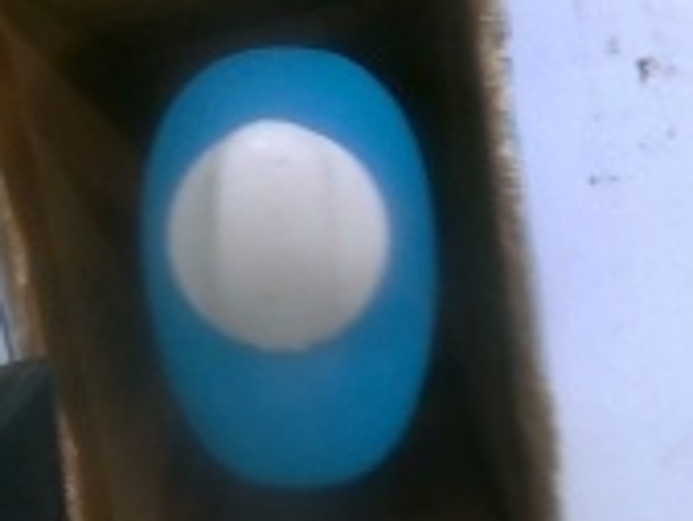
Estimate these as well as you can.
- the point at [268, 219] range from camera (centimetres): 12.6
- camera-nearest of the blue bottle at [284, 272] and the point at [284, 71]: blue bottle at [284, 272]
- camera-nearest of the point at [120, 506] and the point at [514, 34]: point at [120, 506]
